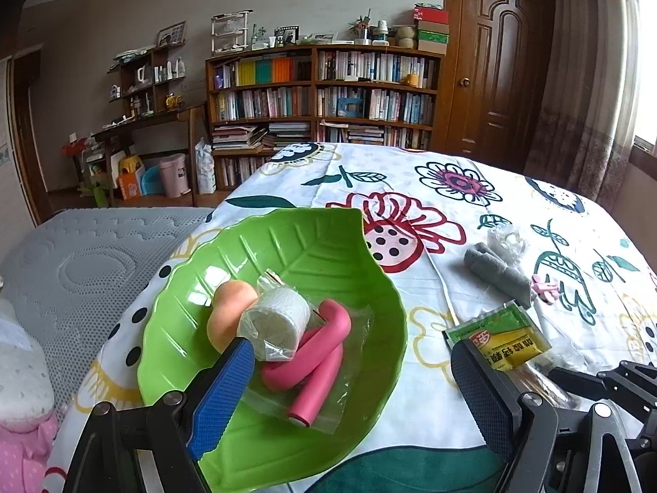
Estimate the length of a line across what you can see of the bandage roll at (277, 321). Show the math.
Physical size ≈ 3.5 cm
Edges: (248, 308), (303, 333)
Size in pixels = √((303 - 248)² + (333 - 308)²) = 60 px
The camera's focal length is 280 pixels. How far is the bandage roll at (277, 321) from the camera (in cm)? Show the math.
Distance from the camera = focal length × physical size / size in pixels = 280 × 3.5 / 60 = 16.3 cm
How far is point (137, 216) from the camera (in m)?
0.970
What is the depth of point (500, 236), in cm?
27.7
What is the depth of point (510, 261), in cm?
26.5
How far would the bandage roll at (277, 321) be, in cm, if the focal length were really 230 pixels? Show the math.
Distance from the camera = focal length × physical size / size in pixels = 230 × 3.5 / 60 = 13.4 cm
